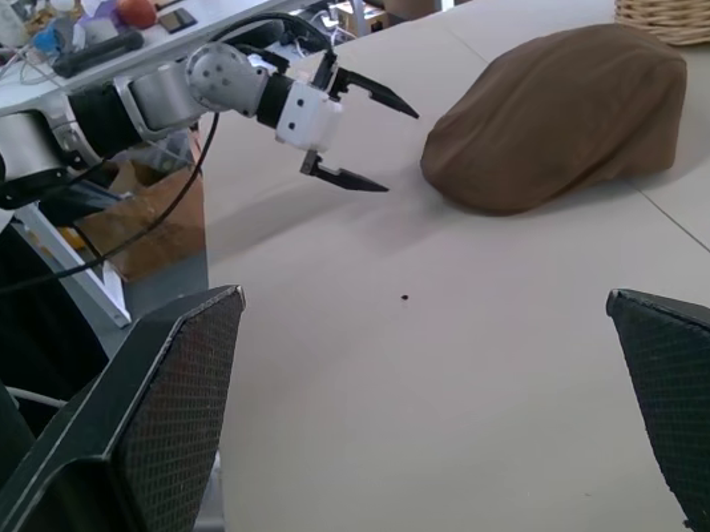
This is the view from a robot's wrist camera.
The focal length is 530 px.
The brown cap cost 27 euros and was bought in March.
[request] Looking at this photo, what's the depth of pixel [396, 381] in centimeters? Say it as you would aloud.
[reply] Thirty-seven centimetres
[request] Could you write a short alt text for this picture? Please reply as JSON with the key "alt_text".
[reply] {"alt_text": "A robot arm with an open black gripper reaches toward a brown flat cap on a pale table."}
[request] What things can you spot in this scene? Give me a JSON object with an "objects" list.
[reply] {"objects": ["brown flat cap", "silver and black robot arm with a two-fingered gripper", "black gripper fingers in the foreground", "part of a wicker basket", "pale table", "black cable", "reddish-orange round object", "cluttered white desk", "brown paper bag or cardboard box"]}
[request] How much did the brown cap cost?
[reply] 27 euros
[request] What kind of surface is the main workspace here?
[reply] It is a plain, pale tabletop with visible seams, in what looks like a cluttered workshop or lab.
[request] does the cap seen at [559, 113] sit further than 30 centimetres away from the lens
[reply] Yep
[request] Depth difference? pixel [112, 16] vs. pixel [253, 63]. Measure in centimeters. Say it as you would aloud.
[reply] Eighty-two centimetres
